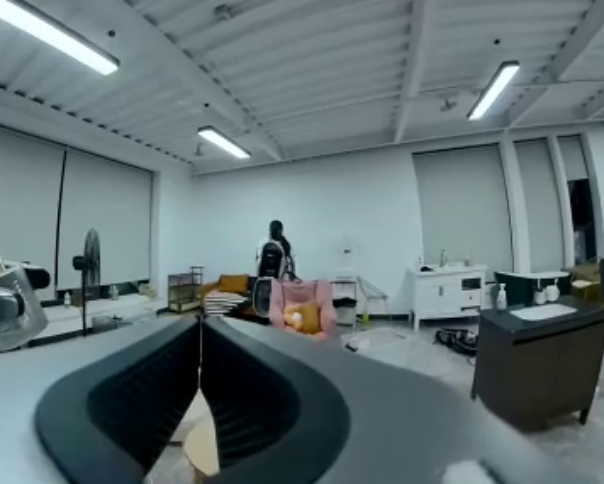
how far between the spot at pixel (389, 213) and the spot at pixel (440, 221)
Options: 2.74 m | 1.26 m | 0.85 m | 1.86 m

0.85 m

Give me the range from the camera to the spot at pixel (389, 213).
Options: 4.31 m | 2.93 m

4.31 m

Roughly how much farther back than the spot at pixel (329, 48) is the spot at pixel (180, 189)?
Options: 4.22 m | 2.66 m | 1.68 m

2.66 m

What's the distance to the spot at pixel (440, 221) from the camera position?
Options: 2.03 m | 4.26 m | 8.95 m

4.26 m

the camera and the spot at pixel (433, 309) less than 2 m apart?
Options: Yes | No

No

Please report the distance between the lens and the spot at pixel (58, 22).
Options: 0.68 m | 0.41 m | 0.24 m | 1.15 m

0.68 m

